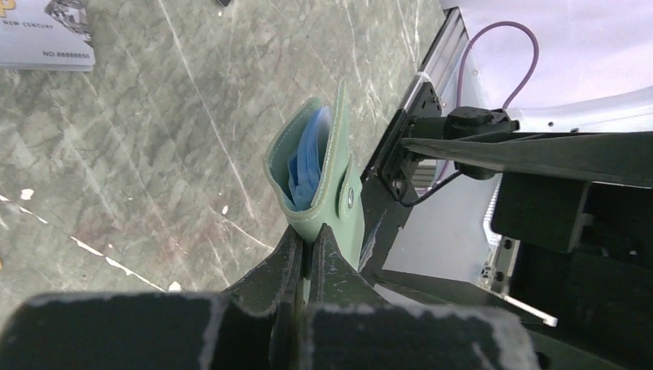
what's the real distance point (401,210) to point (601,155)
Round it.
40cm
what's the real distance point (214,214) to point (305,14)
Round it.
23cm
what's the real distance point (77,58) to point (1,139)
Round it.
7cm
